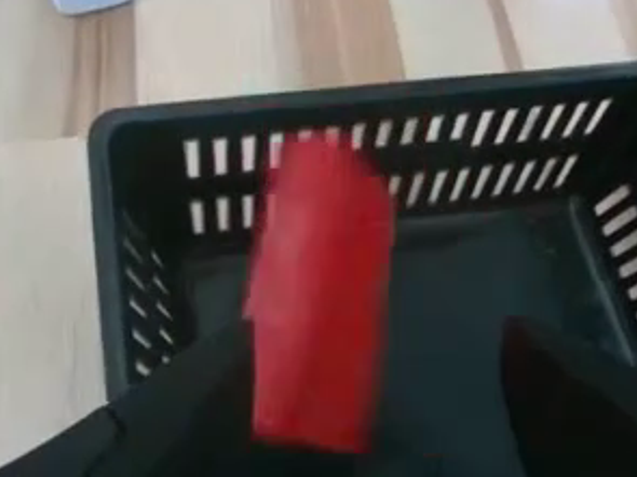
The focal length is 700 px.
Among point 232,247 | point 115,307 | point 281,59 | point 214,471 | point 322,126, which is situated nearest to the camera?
point 214,471

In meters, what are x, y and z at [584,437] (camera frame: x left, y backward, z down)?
(-0.031, -0.080, 0.023)

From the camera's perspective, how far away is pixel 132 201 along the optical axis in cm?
17.6

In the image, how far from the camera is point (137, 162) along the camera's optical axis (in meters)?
0.17

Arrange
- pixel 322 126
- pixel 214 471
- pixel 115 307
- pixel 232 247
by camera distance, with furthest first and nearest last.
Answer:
pixel 232 247
pixel 322 126
pixel 115 307
pixel 214 471

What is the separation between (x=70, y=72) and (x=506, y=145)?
14.8 cm

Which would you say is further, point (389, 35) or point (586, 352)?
point (389, 35)

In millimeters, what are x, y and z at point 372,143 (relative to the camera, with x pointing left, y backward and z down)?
(-14, -186, -25)

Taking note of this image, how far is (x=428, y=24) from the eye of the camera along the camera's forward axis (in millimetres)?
268

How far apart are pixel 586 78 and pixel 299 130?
0.08 meters

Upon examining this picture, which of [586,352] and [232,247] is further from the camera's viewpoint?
[232,247]

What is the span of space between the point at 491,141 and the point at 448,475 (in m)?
0.09

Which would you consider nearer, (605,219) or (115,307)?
(115,307)

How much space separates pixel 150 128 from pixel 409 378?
10.0 centimetres

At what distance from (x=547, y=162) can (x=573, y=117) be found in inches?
0.62

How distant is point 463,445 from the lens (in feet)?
0.64

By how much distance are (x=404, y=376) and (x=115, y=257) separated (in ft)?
0.30

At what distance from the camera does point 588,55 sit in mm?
270

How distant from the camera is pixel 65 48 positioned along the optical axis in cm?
24.4

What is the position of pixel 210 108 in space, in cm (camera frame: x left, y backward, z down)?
(2.5, -16.5, -3.1)

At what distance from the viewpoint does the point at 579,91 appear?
18.8 centimetres

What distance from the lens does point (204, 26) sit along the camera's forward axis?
255 mm

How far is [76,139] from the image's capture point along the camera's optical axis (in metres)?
0.23
